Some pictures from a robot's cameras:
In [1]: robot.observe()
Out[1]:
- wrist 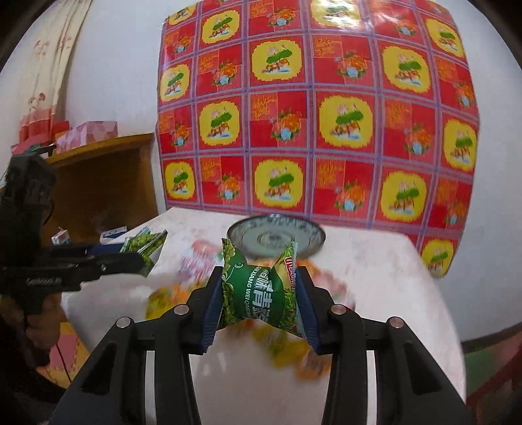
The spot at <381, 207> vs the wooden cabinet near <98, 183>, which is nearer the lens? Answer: The spot at <381, 207>
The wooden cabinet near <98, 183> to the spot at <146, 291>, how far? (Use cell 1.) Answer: 652 mm
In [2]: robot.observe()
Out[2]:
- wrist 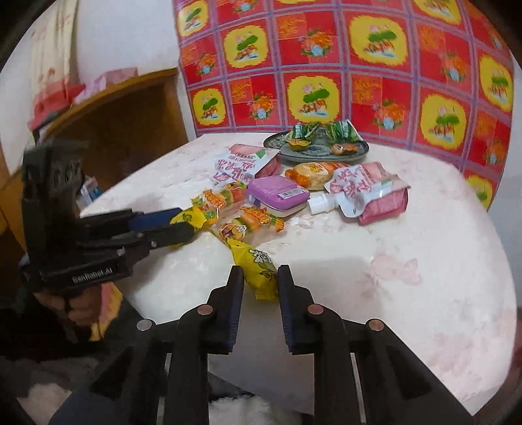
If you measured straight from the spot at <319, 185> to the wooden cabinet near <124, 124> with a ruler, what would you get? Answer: 783 mm
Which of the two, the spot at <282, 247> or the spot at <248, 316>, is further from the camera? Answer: The spot at <282, 247>
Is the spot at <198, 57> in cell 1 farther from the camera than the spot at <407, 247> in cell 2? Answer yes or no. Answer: Yes
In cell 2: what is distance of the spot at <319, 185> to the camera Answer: 208 mm
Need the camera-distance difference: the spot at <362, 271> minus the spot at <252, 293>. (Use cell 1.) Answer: 160 mm
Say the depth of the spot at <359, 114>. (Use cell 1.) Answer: 333 mm
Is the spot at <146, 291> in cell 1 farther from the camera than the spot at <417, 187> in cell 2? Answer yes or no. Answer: Yes
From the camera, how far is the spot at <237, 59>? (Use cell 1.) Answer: 362 mm
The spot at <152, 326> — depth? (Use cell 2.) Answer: 63 mm
